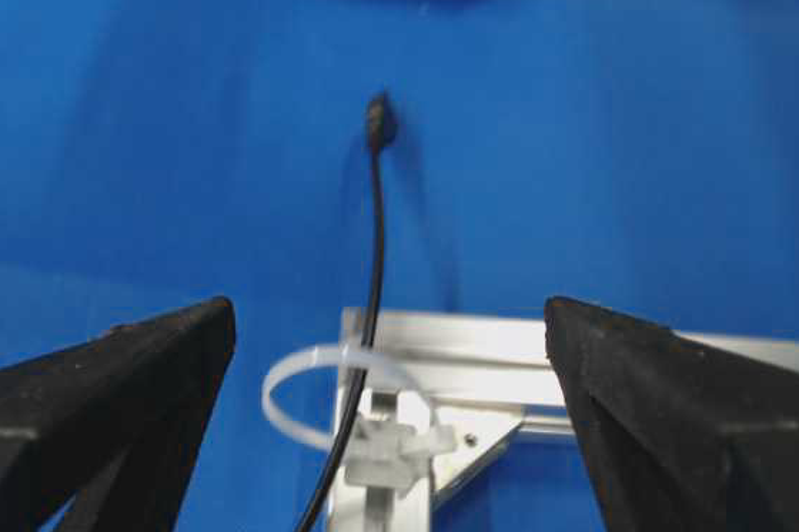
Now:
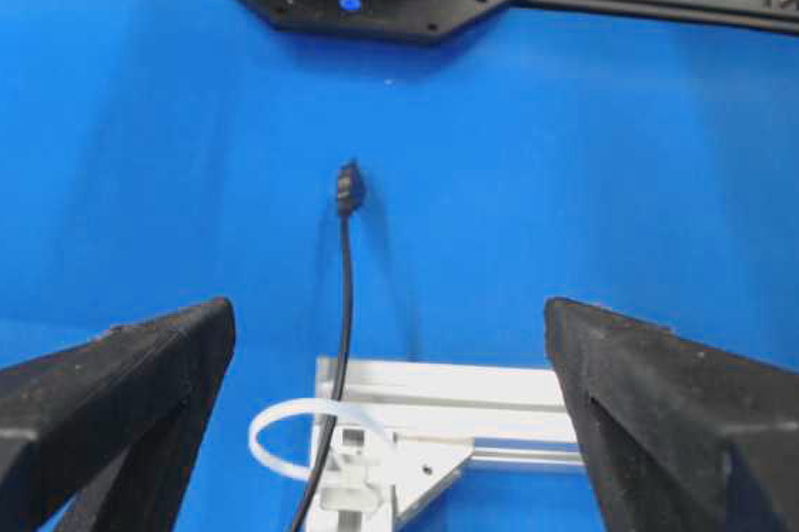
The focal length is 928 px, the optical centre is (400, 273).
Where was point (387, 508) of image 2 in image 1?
[423, 484]
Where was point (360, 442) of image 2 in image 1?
[392, 408]
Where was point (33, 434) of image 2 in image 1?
on the gripper
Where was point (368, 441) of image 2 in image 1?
[402, 406]
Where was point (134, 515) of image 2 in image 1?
on the gripper
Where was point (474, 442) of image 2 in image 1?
[524, 411]
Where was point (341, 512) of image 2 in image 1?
[370, 488]
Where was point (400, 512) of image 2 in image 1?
[438, 489]
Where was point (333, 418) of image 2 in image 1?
[361, 378]
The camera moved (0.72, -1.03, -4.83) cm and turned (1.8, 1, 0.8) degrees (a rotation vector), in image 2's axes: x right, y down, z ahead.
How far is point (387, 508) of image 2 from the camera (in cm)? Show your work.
In image 1: (423, 484)
Lens distortion: small
With the camera's turn undone = (423, 484) rotated by (-1.8, -1, -0.8) degrees = (410, 515)
Parallax in x = 410 − 387 = 23 px
Pixels from centre = 410 − 400 = 10 px
Depth = (focal length × move right − pixels from centre × move ahead) ÷ parallax = (928 × 0.72 − 10 × (-4.83)) ÷ 23 = (668.16 − (-48.3)) ÷ 23 = 716.46 ÷ 23 = 31.2 cm
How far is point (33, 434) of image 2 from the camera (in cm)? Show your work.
In image 1: it moves with the camera, so can't triangulate
Depth ≈ 9.1 cm
